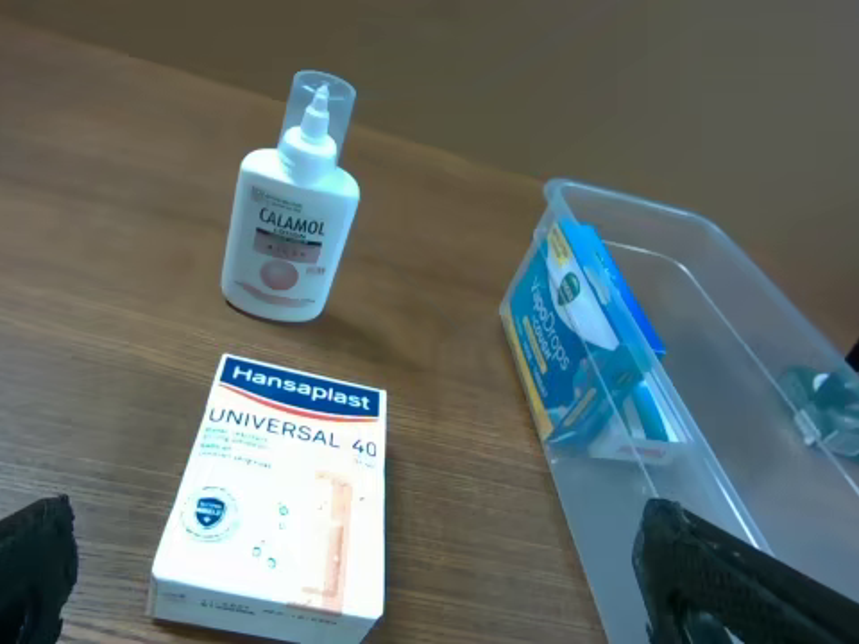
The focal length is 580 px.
To pick up the Calamol bottle at pixel (296, 194), how wide is it across in centimetres?
6.0 centimeters
Give an estimate of the overall length of the Calamol bottle at pixel (296, 194). Answer in centimetres.
13.8 centimeters
What depth would a depth sensor at the camera report for the Calamol bottle at pixel (296, 194) in centimetres?
28.7 centimeters
